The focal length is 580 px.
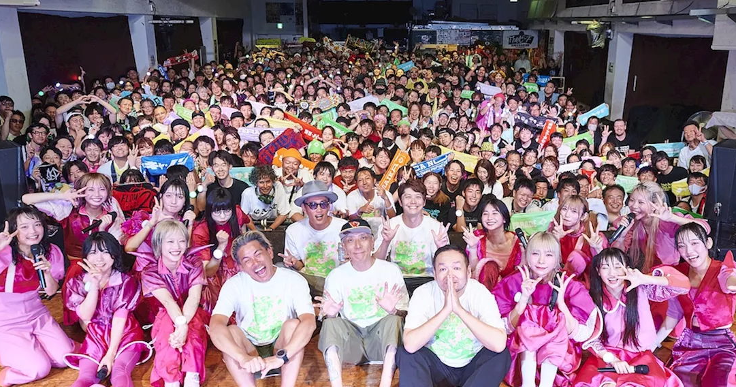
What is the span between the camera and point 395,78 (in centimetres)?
1081

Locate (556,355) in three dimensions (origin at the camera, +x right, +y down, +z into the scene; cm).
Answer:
(102, 88, 310)

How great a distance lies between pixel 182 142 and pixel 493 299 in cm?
411

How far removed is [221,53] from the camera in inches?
743

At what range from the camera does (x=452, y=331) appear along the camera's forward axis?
3.10 m

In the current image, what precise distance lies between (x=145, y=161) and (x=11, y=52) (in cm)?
450

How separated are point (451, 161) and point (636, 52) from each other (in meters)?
8.53

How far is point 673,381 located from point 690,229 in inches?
32.5

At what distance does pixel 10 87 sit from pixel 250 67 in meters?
6.49

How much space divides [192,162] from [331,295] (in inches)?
102

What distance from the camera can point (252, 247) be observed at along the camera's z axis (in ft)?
10.3

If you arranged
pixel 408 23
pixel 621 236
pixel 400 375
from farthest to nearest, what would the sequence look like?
pixel 408 23
pixel 621 236
pixel 400 375

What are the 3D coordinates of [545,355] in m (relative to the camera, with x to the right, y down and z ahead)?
(0.96, 0.88, 3.10)

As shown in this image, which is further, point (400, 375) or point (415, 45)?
point (415, 45)

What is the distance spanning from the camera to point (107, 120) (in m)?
7.62

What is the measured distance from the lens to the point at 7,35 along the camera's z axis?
8.01 m

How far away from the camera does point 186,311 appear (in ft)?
10.9

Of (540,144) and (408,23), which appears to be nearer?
(540,144)

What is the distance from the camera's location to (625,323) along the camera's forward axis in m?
3.09

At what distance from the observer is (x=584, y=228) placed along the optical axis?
3.99 meters

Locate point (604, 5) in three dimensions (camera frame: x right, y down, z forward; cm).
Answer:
(503, -399, 1232)

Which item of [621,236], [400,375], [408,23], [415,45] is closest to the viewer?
[400,375]
